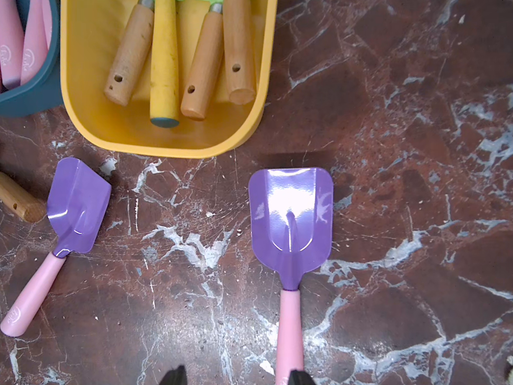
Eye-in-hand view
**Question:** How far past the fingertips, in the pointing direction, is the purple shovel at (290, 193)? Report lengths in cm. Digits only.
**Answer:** 15.9

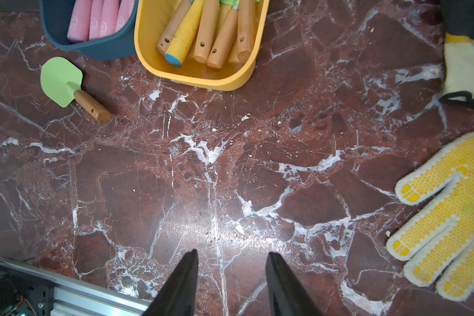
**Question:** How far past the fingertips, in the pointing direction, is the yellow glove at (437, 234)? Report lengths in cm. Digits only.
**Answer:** 10.0

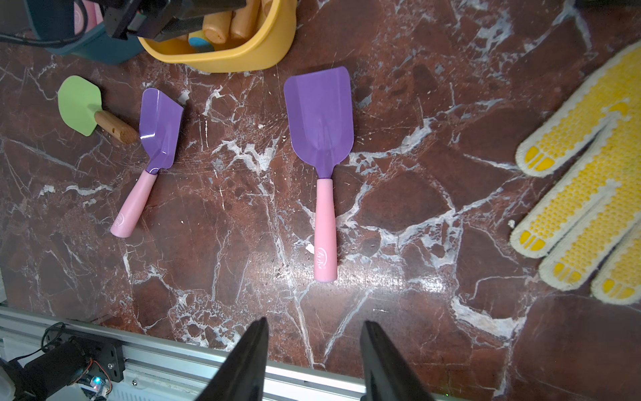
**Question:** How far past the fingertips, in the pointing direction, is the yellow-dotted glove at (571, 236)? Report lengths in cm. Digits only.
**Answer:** 10.1

